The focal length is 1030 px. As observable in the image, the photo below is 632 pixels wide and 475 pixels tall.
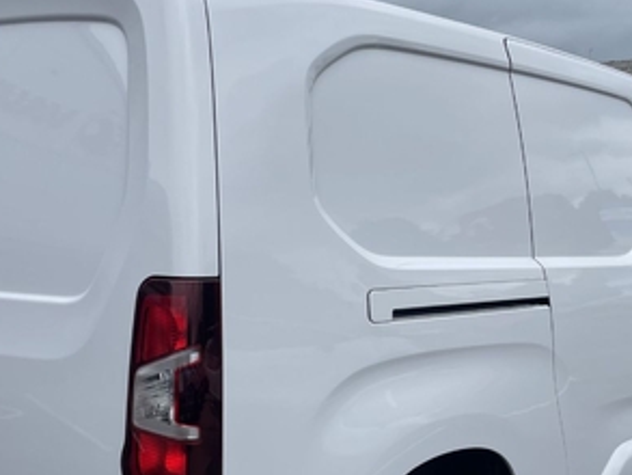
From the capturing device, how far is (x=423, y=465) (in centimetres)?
247

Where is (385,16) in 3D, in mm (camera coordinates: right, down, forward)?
(166, -525, 2509)

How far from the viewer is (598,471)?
3080mm

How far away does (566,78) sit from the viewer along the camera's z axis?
3161mm

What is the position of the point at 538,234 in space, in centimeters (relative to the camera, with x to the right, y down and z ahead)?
(62, -1, 287)

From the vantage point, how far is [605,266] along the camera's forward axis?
312 centimetres

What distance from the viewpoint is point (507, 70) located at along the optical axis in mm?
2899

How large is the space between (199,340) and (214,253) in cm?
17

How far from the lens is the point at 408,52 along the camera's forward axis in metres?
2.56

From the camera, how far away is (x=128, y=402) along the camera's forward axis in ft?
6.52

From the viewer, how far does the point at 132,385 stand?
199 centimetres

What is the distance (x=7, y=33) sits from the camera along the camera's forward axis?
92.5 inches

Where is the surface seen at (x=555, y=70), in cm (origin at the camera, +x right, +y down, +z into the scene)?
(72, -50, 312)

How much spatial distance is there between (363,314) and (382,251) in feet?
0.58
